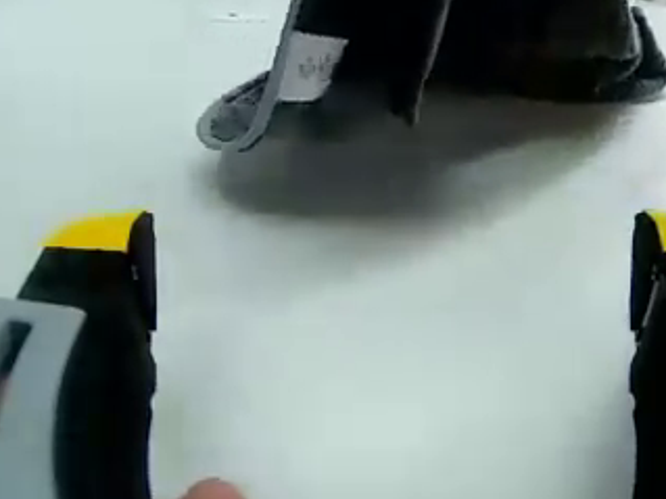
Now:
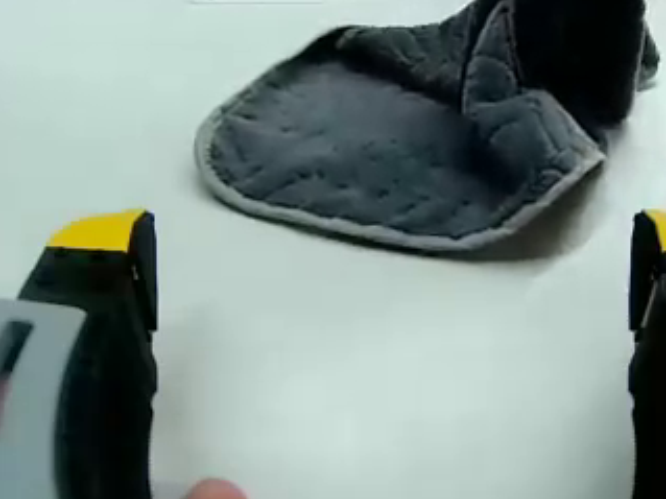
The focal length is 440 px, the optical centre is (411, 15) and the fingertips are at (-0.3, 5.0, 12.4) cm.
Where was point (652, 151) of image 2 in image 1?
[655, 158]
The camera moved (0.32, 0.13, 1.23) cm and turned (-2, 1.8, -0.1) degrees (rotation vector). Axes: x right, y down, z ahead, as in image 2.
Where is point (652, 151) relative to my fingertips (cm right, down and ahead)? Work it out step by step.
In image 1: (655, 158)
Lens distortion: too large to triangulate
Estimated depth ~ 26.9 cm
Right of the camera ~ 17.2 cm
Down from the camera ~ 9.7 cm
Offset = (right, down, depth) - fingertips = (17.2, 9.7, 26.9) - (-0.3, 5.0, 12.4) = (17.5, 4.7, 14.5) cm
If I closed now, would that point be between the fingertips? no
